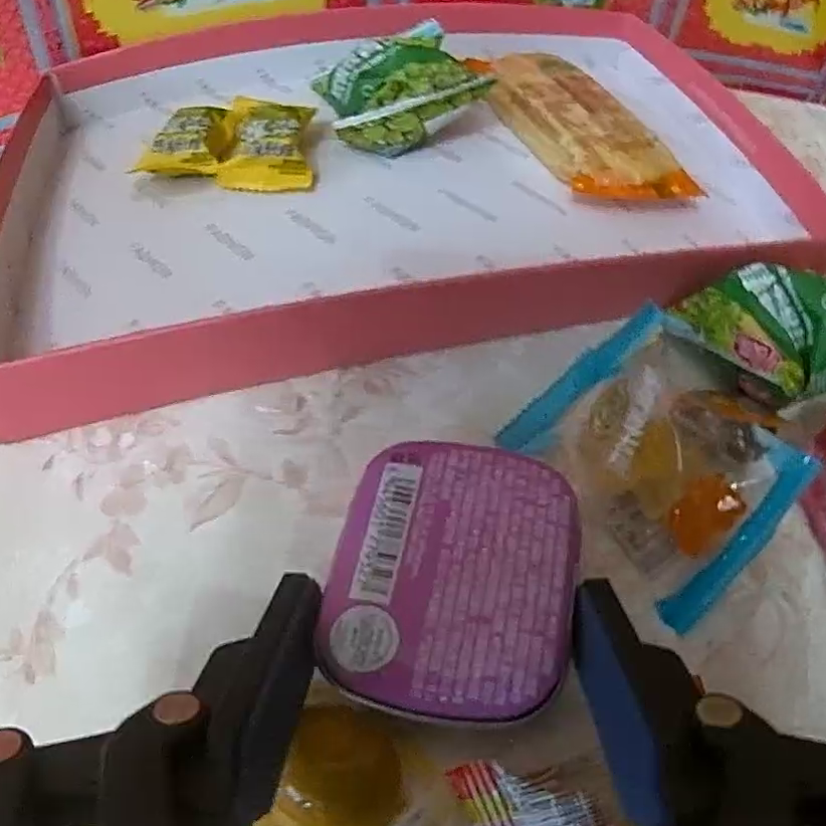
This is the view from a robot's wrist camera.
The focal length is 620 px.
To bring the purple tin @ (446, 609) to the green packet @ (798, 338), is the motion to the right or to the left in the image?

Right

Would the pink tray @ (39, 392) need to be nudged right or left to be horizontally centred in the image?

Right

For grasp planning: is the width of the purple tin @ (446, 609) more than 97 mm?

No

